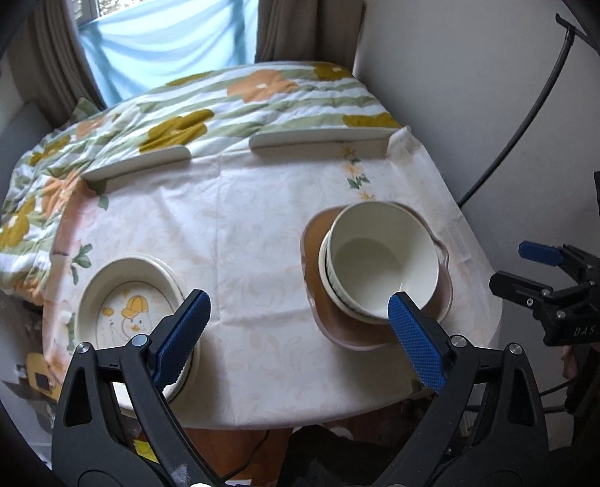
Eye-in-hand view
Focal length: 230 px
What distance is the brown plate at x=312, y=245 from the camera at?
A) 0.211 m B) 0.333 m C) 0.134 m
A)
What's the depth to the point at x=353, y=121?
A) 0.352 m B) 0.712 m
B)
distance from camera to the point at x=168, y=356?
A) 0.036 m B) 0.062 m
B)
Which of the point at x=231, y=47 or the point at x=315, y=143 is the shorter distance from the camera?
A) the point at x=315, y=143 B) the point at x=231, y=47
A)
How far away does the point at x=410, y=107 sit from the point where this was shot?
A) 0.384 m B) 0.769 m C) 0.096 m D) 0.192 m
B)
What's the depth of the point at x=213, y=65 in this frame?
A) 0.564 m B) 3.944 m C) 2.062 m D) 1.078 m
D)
What's the distance from my viewpoint to the point at x=233, y=310?
A) 0.230 m B) 0.085 m C) 0.140 m D) 0.051 m
A)
